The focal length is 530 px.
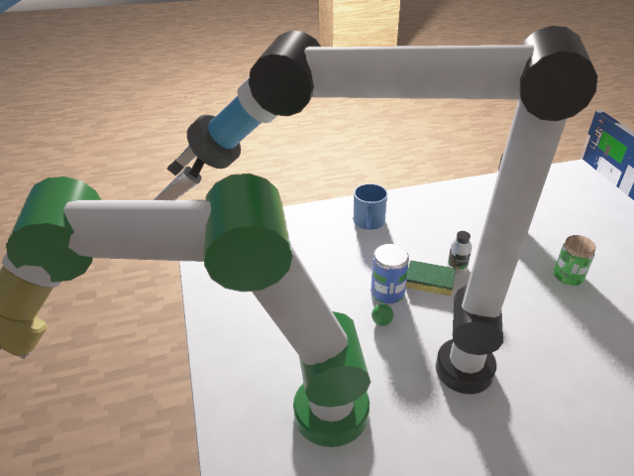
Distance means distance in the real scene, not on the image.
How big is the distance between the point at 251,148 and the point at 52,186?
2187 mm

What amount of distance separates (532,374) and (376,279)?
34.7cm

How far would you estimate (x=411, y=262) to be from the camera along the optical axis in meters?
1.185

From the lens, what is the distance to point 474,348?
0.878 metres

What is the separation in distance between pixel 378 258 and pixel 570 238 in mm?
431

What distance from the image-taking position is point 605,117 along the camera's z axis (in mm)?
1455

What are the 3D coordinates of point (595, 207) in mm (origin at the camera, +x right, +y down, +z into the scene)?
(745, -81, 1381)

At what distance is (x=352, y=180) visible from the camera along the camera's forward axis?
262.6 cm

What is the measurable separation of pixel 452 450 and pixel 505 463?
0.086m

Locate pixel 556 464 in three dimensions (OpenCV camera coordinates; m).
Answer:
(0.387, 0.366, 0.839)

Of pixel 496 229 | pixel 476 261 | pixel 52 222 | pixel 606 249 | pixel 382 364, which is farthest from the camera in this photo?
pixel 606 249

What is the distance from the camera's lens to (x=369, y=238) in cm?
129.4

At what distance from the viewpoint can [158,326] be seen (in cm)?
191.3

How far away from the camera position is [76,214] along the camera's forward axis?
27.28 inches

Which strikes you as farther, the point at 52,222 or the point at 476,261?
the point at 476,261

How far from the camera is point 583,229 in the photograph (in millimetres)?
1309

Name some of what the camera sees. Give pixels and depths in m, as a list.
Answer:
- bottle (460,252): 1.151 m
- jar (575,260): 1.107 m
- can (389,274): 1.064 m
- mug (367,210): 1.286 m

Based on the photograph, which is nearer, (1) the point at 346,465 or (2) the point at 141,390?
(1) the point at 346,465
